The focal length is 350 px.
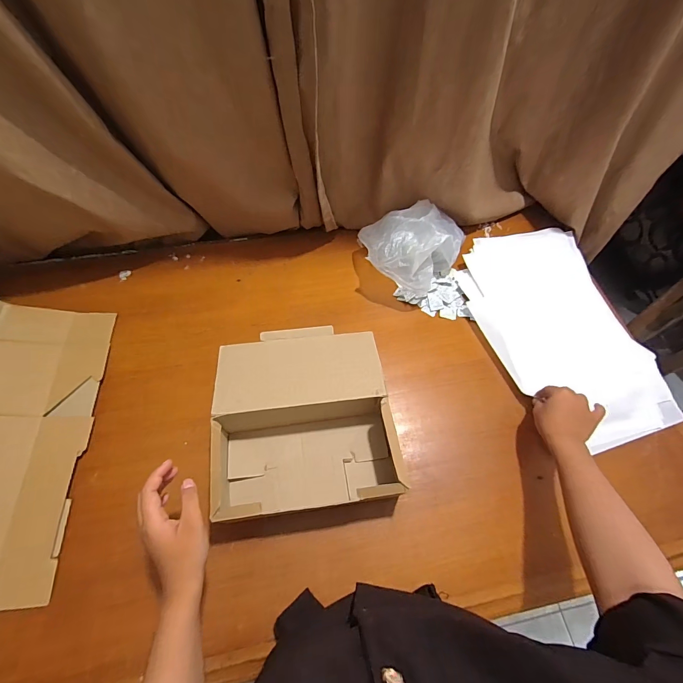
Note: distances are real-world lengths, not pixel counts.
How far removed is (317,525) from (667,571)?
0.408 metres

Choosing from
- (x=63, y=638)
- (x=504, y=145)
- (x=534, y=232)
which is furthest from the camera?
(x=534, y=232)

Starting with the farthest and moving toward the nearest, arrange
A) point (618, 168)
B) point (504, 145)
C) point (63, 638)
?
point (504, 145)
point (618, 168)
point (63, 638)

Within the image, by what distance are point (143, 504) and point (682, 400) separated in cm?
179.9

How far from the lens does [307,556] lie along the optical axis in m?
0.509

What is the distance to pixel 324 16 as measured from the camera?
43.8cm

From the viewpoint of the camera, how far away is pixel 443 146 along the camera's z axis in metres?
0.593

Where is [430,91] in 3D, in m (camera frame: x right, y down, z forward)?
(0.131, -0.368, 0.515)

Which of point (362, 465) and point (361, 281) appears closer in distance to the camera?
point (362, 465)

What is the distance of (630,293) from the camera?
159.2cm

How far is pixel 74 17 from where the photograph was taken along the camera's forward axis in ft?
1.293

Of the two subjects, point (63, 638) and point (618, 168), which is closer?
point (63, 638)

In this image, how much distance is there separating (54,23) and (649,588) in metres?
0.852

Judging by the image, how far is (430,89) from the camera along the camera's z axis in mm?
512

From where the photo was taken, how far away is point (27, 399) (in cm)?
58.4

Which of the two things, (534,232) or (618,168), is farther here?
(534,232)

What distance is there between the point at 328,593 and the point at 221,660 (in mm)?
159

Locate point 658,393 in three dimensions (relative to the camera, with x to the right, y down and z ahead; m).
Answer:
(0.574, 0.095, 0.635)

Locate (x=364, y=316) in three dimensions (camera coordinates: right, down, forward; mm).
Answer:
(48, -52, 724)

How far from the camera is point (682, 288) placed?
0.864 metres

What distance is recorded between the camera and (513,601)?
19.37 inches

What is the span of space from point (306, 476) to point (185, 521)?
22.5 cm

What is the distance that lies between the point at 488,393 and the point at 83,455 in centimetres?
69.0
